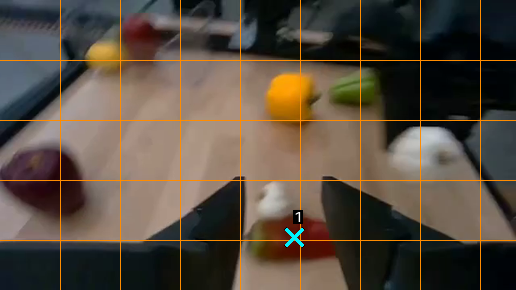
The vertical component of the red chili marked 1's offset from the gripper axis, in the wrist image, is 13.1cm down.
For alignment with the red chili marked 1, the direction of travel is right.
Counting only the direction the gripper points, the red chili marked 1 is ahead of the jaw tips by 13.5cm.
